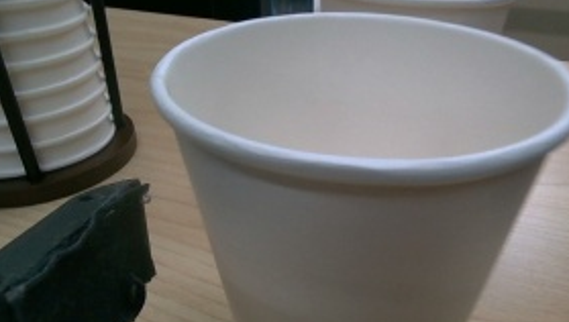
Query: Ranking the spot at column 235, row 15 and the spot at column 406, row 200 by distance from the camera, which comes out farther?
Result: spot at column 235, row 15
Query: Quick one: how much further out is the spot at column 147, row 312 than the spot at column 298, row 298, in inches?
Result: 3.6
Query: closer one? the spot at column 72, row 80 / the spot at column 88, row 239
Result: spot at column 88, row 239
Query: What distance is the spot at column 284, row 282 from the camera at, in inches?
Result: 3.3
